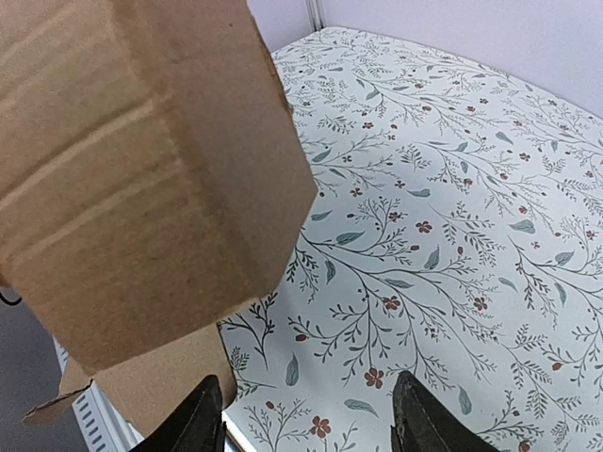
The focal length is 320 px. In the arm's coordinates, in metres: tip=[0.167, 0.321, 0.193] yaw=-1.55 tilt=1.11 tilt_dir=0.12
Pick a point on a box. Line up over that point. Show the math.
Box: at (157, 190)
Going straight down, the gripper lands at: (350, 419)
Gap right in the image ~ -0.011 m
Gap up in the image ~ 0.020 m
Image right, in the arm's axes = (cos(yaw), sin(yaw)) = (cos(-1.55), sin(-1.55)) = (0.021, -1.000)
Image up, in the arm's axes = (-sin(yaw), cos(yaw)) = (1.000, 0.021)
Move = gap right * image right + gap up * image up = -0.011 * (0.021, -1.000) + 0.020 * (1.000, 0.021) = (0.020, 0.011) m
Target = tip + move = (0.167, 0.321) + (0.020, 0.011) = (0.187, 0.332) m
Length of the move = sqrt(0.020**2 + 0.011**2) = 0.023 m
Already lined up (within 0.02 m)? 0.023 >= 0.02, so no
